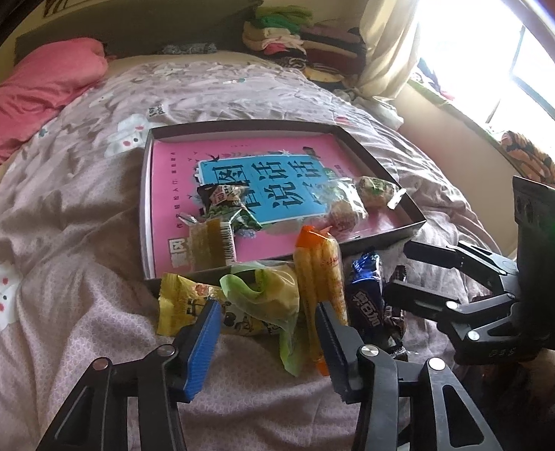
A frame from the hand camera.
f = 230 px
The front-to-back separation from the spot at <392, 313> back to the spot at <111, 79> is 37.2 cm.
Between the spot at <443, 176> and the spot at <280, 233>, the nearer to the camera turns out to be the spot at <280, 233>.
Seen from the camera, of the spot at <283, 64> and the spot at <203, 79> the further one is the spot at <283, 64>.
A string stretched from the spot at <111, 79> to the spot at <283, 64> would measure 116.6 cm.
